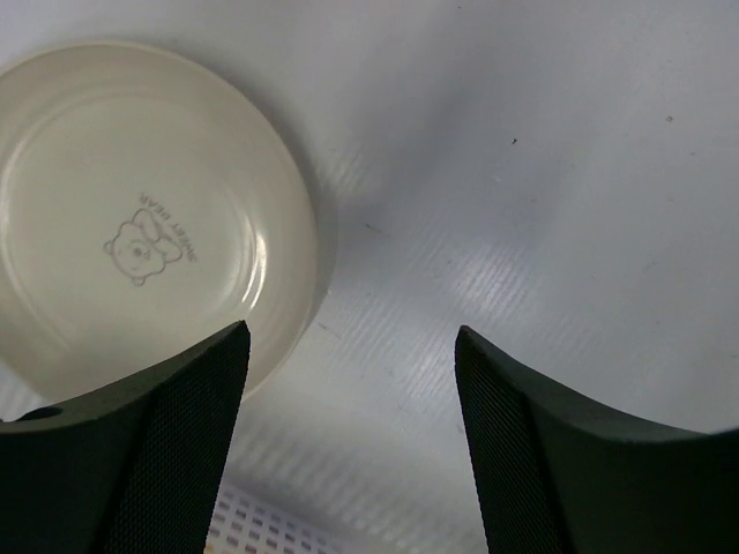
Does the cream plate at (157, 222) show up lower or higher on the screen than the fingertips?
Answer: higher
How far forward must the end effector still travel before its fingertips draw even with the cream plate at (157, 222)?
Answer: 10.0 cm
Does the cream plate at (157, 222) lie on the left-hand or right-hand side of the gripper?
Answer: left
